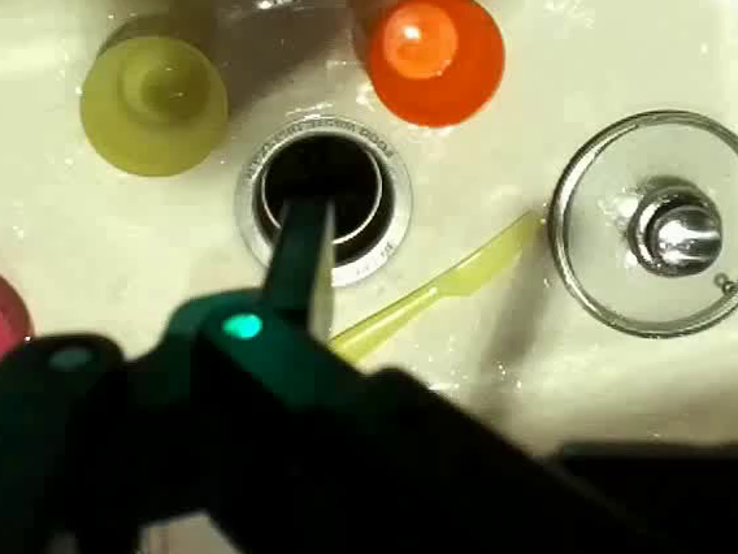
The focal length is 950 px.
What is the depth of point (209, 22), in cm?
58.2
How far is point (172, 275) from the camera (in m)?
0.610
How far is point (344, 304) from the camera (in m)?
0.629
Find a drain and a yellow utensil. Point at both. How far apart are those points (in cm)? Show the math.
Drain: pixel (325, 160), depth ≈ 61.7 cm
Yellow utensil: pixel (486, 260), depth ≈ 63.3 cm
Difference across the image ≈ 12.5 cm
Depth difference = 63.3 − 61.7 = 1.6 cm
Straight-line distance = √(difference across the image² + depth difference²) = √(12.5² + 1.6²) = 12.6 cm
